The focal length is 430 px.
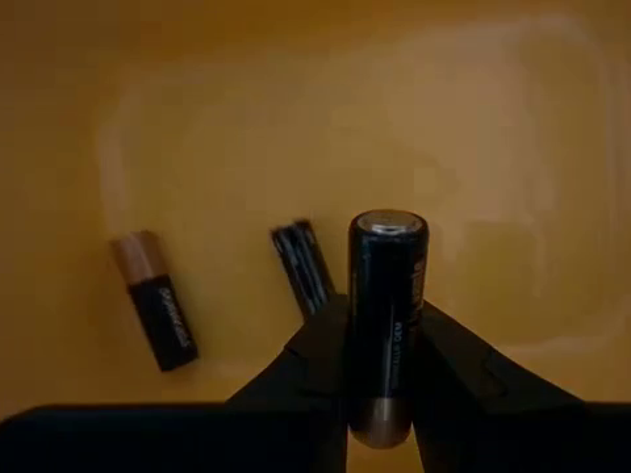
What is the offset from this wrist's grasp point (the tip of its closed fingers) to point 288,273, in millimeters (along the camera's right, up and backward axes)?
(-23, 8, -32)

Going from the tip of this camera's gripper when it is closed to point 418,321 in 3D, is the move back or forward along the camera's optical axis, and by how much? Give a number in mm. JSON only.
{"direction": "back", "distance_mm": 29}

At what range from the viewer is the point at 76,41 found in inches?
4.91

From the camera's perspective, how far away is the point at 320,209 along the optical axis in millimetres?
142

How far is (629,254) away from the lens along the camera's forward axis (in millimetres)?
131

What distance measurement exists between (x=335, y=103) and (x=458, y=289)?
0.240 ft

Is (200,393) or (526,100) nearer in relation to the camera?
(526,100)

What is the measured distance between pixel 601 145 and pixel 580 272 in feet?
0.134

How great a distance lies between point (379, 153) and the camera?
0.138 metres

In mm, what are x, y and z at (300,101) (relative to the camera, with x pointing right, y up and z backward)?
(-5, 44, -139)

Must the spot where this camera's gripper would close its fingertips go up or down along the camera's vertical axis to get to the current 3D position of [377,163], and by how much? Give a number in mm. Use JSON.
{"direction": "up", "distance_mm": 44}

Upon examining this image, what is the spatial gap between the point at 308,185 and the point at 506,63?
2.88 inches

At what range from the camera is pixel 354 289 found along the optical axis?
0.260 ft

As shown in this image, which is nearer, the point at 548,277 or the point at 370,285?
the point at 370,285

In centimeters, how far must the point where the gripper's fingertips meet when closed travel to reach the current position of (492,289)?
5.3

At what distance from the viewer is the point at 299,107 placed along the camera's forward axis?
139mm

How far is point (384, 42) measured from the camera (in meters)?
0.133

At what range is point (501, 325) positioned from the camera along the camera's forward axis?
139mm

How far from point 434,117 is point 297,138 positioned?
4.4 centimetres

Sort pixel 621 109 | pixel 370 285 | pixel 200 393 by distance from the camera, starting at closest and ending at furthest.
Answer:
pixel 370 285
pixel 621 109
pixel 200 393

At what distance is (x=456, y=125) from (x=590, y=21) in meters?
0.049

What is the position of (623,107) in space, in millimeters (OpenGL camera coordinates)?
(95, 40, -127)

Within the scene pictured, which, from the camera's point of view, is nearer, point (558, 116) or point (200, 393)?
point (558, 116)

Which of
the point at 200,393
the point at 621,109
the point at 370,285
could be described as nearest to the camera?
the point at 370,285

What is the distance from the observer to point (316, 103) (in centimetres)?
13.8

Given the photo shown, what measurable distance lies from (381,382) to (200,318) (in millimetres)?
89

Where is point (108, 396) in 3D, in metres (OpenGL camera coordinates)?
(-0.067, -0.052, -0.139)
